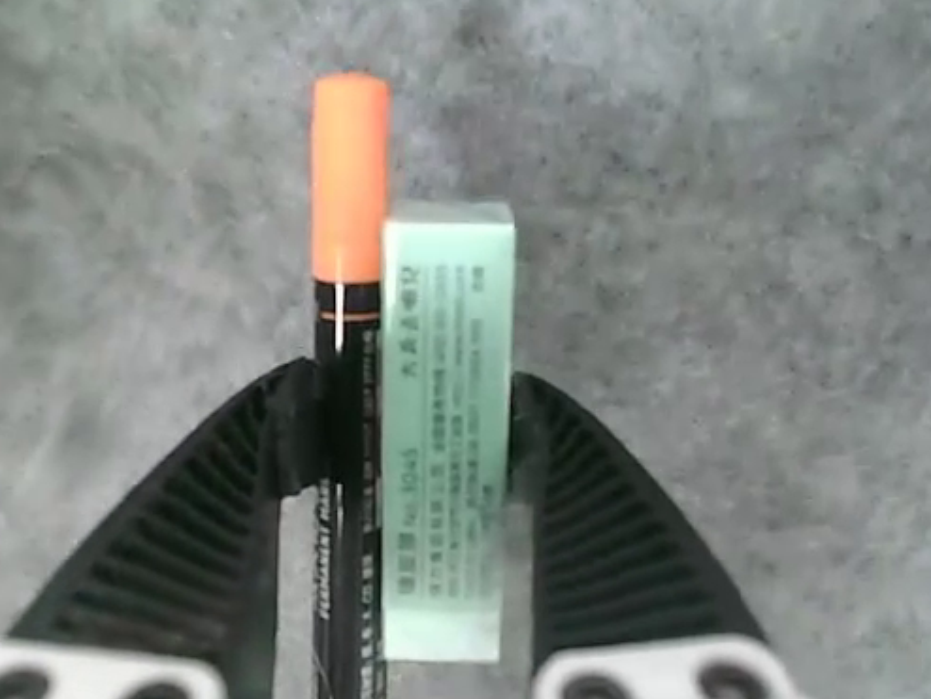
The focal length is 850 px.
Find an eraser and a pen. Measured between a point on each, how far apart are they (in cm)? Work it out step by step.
Eraser: at (449, 370), depth: about 11.4 cm
Pen: at (351, 164), depth: about 11.3 cm
Offset in the image plane: about 3.1 cm
Depth offset = 11.4 - 11.3 = 0.1 cm
Straight-line distance = sqrt(offset in the image plane^2 + depth offset^2) = sqrt(3.1^2 + 0.1^2) = 3.1 cm
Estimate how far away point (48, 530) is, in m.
0.167
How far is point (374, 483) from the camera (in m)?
0.122
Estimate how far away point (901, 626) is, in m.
0.185
